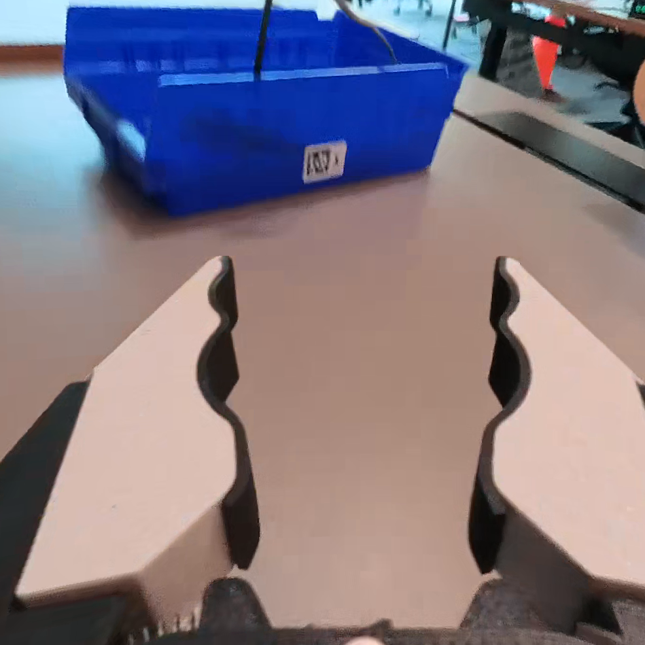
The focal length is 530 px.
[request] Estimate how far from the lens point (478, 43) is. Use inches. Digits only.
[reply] 175.9
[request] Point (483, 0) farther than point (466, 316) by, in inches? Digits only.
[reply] 66.0
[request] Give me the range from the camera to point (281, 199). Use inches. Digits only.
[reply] 17.3
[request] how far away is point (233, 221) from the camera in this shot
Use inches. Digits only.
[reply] 16.1
